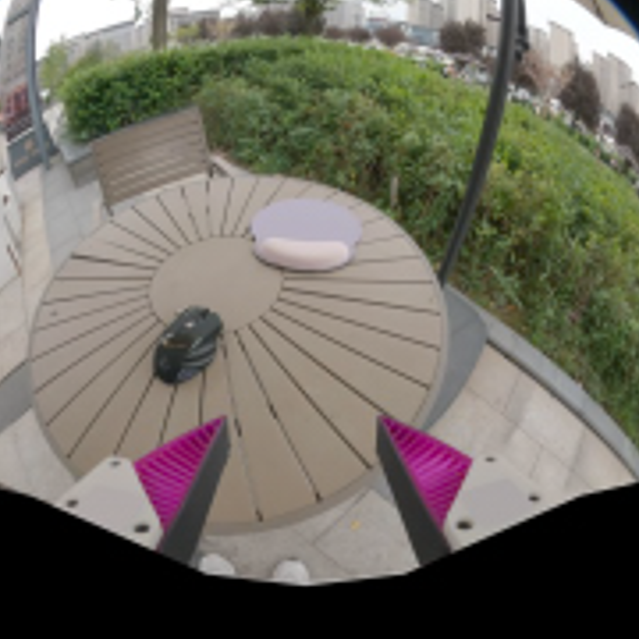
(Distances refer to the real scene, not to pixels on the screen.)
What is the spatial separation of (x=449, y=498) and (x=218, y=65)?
4083 mm

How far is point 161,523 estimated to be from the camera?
0.07 meters

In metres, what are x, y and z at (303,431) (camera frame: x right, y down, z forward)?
(-0.019, 0.142, 0.378)

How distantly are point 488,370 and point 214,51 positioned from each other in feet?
13.30

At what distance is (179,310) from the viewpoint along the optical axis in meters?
0.48

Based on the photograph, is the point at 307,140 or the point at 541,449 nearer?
the point at 541,449

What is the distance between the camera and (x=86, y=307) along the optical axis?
0.46 metres

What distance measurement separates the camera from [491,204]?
52.81 inches

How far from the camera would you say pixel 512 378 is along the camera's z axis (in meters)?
1.36

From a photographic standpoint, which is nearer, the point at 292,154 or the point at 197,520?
the point at 197,520

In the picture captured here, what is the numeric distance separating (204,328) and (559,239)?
5.375ft

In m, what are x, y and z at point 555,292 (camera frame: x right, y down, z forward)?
(1.274, -0.123, 1.300)

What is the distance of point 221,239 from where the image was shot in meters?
0.59

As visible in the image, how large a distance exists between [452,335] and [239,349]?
1108mm

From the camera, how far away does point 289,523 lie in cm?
30.0

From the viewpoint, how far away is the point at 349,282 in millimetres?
545

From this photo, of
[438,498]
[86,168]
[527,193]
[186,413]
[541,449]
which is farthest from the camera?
[86,168]

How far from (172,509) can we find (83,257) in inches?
27.41

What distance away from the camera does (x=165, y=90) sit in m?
2.39

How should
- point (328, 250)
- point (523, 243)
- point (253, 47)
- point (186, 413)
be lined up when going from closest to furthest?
point (186, 413), point (328, 250), point (523, 243), point (253, 47)

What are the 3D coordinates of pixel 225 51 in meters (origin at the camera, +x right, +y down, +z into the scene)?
(-1.067, -3.129, 2.459)

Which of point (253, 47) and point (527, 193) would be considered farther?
point (253, 47)

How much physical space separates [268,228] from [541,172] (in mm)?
1550
